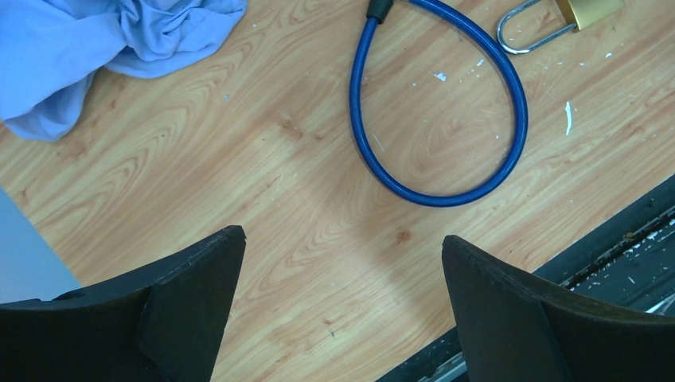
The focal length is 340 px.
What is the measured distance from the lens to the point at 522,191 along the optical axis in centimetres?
36.1

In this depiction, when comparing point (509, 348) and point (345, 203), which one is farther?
point (345, 203)

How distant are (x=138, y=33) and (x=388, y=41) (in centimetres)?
25.8

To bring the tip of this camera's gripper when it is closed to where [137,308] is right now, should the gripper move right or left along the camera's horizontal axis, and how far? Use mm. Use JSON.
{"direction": "left", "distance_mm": 44}

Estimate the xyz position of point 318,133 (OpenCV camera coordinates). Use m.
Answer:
(-0.027, -0.067, 0.375)

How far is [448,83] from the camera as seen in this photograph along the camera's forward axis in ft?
1.177

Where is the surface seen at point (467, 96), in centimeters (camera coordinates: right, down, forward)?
(13.0, -10.2, 35.8)

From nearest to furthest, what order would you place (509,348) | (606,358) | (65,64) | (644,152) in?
(606,358) < (509,348) < (65,64) < (644,152)

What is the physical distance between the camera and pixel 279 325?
398mm

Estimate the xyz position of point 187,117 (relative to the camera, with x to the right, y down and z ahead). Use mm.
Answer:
(-176, -87, 386)

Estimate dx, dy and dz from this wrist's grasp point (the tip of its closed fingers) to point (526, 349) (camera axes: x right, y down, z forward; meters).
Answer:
(0.043, 0.018, -0.070)

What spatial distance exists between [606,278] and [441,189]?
0.654ft

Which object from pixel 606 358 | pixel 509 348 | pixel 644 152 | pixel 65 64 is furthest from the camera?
pixel 644 152

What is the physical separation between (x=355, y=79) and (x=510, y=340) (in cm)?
31.0

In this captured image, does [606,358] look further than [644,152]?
No

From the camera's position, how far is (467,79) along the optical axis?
357 mm

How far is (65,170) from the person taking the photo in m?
0.404

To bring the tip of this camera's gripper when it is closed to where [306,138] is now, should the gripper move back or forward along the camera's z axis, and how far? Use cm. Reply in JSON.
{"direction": "forward", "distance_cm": 22.7}

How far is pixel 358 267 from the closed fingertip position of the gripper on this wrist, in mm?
243

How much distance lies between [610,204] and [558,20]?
0.197 meters

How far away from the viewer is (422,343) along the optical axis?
38.5cm

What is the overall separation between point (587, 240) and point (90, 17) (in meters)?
0.533

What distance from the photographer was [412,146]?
36.7 centimetres

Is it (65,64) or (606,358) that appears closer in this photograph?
(606,358)

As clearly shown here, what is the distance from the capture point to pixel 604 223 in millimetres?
360

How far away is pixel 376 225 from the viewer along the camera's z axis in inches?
14.88

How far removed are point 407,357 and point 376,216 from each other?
6.51 inches
